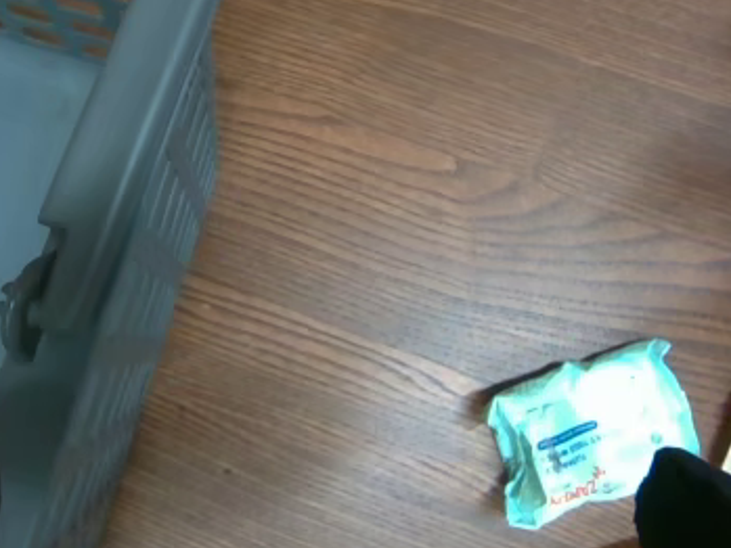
shallower of pixel <694, 47> and pixel <17, 339>: pixel <17, 339>
depth of pixel <432, 101>: 0.423 m
pixel <246, 93> ↔ pixel <235, 17> distance: 0.052 m
pixel <235, 17> depth value: 0.420 m
camera depth of pixel <246, 425>: 0.390 m
